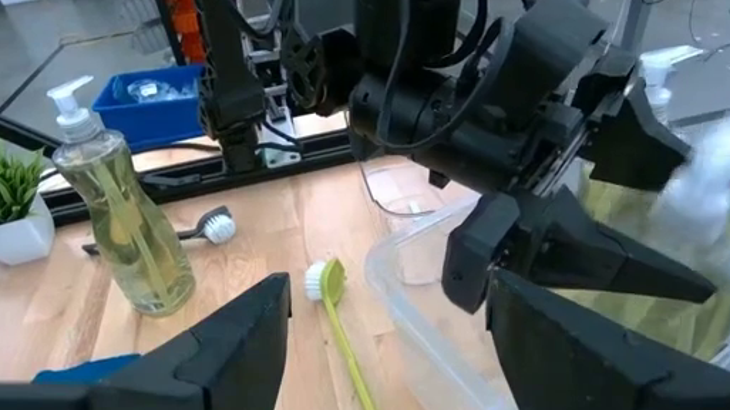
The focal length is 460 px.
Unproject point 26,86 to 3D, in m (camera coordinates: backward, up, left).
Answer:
(-3.348, 0.914, 2.604)

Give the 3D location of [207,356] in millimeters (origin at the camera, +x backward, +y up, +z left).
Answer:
(-64, -22, 23)

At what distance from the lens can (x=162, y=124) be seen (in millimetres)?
2131

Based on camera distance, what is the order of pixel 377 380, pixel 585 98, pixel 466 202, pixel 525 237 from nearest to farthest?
pixel 525 237 → pixel 585 98 → pixel 466 202 → pixel 377 380

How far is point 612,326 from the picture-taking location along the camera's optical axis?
0.077m

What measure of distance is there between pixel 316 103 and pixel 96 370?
33.6cm

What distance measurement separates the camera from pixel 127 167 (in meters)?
0.410

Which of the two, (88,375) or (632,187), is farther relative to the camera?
(88,375)

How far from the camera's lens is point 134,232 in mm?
431

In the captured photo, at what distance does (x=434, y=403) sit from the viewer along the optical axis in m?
0.356

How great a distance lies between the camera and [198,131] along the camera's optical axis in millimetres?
2216

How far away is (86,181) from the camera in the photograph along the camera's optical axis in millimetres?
386

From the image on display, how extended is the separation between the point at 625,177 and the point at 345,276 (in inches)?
11.70

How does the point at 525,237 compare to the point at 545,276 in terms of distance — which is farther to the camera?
the point at 545,276

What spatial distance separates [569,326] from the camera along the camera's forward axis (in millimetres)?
76

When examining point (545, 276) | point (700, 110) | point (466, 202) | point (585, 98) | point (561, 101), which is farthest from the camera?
point (700, 110)

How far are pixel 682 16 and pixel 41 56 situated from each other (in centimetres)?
515.3

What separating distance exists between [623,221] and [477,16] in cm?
13.5

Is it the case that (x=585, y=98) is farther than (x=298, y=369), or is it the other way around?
(x=298, y=369)

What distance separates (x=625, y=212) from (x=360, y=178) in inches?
16.79

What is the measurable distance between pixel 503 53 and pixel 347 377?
307mm

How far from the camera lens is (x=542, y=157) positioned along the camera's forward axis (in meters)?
0.237

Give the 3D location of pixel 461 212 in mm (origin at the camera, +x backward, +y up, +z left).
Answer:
(-353, -6, -73)
